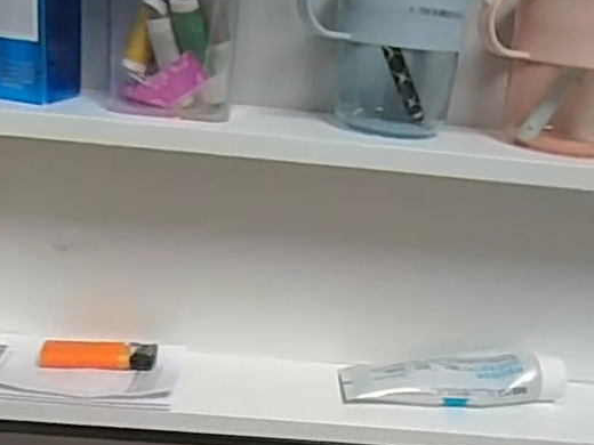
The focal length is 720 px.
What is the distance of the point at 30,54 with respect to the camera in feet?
1.42

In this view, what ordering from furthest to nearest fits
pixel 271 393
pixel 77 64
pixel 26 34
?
pixel 271 393, pixel 77 64, pixel 26 34

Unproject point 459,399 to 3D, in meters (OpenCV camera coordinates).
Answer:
(0.117, 0.127, 0.516)

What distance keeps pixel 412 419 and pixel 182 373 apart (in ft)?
0.55

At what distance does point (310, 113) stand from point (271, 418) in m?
0.21

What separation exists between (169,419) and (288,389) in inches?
3.49

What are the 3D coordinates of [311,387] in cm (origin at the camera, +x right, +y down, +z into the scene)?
(1.0, 12.0, 52.7)

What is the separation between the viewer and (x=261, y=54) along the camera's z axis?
51.8 cm

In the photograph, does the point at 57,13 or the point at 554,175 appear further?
the point at 554,175

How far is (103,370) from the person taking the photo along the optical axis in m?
0.52

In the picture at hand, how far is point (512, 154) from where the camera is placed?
482mm

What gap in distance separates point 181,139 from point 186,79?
0.162 ft

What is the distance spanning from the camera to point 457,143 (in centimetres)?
48.3

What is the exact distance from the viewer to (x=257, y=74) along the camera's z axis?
521mm

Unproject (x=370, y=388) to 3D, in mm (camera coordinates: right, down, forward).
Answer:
(53, 119, 515)

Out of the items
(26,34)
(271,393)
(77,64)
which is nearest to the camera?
(26,34)

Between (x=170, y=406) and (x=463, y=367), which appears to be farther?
(x=463, y=367)

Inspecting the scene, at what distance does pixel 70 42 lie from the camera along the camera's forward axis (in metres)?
0.46

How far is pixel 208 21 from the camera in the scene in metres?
0.43

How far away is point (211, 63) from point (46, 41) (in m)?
0.10

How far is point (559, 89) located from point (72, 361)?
382 mm

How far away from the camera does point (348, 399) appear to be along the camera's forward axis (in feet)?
1.67

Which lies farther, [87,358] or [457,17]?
[87,358]
